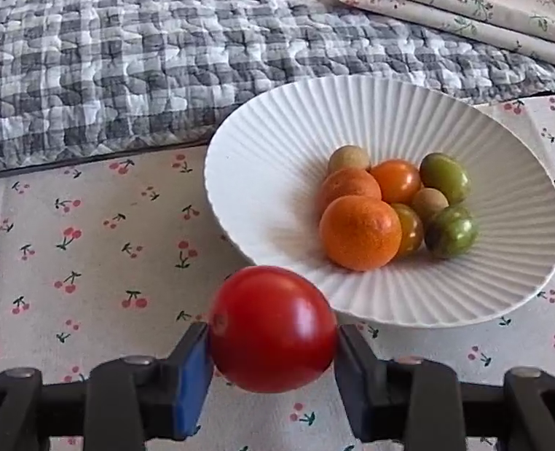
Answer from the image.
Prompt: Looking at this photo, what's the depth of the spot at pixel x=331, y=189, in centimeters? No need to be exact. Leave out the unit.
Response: 31

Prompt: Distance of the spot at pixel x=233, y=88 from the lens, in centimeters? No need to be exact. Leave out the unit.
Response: 38

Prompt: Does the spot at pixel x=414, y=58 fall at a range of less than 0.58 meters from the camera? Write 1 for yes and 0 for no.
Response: 1

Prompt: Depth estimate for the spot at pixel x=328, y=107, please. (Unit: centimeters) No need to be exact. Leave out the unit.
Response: 37

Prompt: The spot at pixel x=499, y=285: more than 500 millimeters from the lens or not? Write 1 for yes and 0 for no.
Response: 0

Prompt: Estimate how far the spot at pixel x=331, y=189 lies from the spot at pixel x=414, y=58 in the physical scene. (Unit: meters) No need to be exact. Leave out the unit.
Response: 0.18

